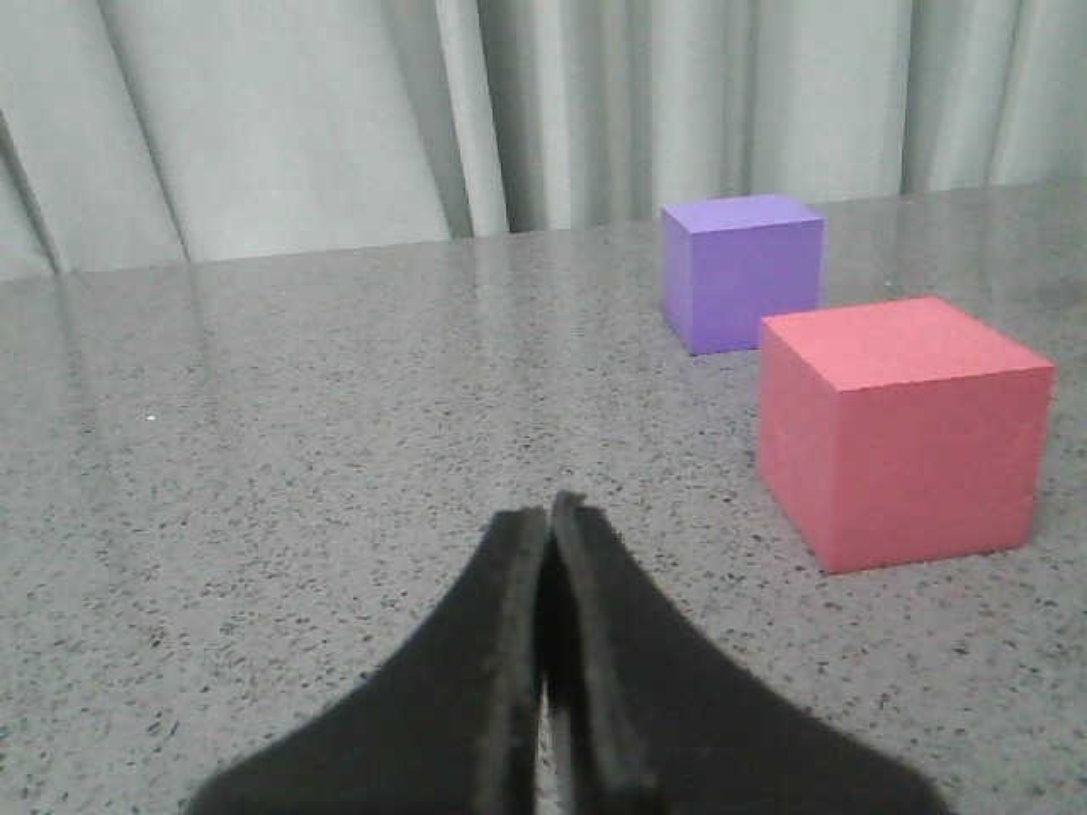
The width across the pink block near (904, 411) works out to 87 mm.
Relative to the camera, the pink block near (904, 411) sits at a depth of 223 mm.
